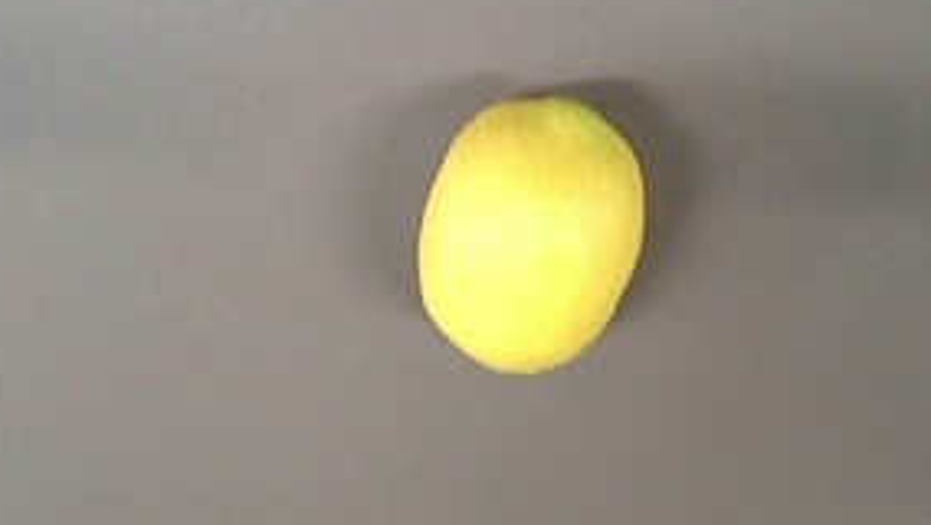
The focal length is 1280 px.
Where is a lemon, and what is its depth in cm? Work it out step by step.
Location: (532, 234)
Opposite edges: (532, 96), (532, 372)
Size in the image = 372 - 96 = 276 px
True size ≈ 7.9 cm
Distance from the camera = focal length * true size / size in the image = 1280 * 7.9 / 276 = 36.6 cm
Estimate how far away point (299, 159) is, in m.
0.404
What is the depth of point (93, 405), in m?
0.447
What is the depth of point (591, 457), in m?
0.437
